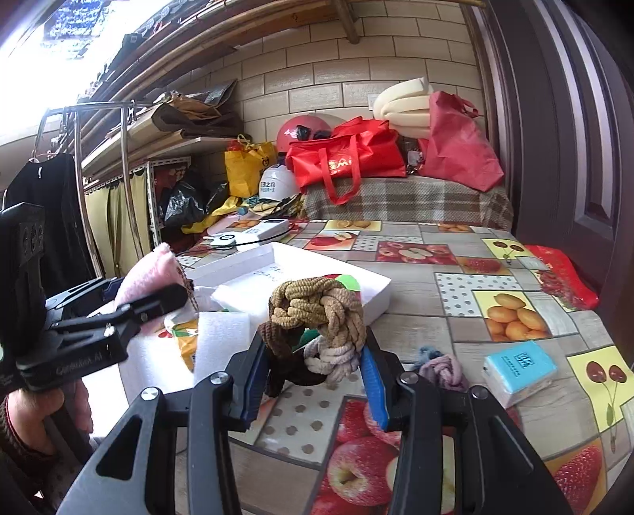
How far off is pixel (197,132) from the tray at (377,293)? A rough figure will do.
The distance is about 963 mm.

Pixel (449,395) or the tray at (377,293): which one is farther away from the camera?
That would be the tray at (377,293).

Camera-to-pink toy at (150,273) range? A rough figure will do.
Looks like 145 mm.

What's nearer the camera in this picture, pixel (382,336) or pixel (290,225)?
It's pixel (382,336).

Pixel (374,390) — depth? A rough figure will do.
Maybe 77 mm.

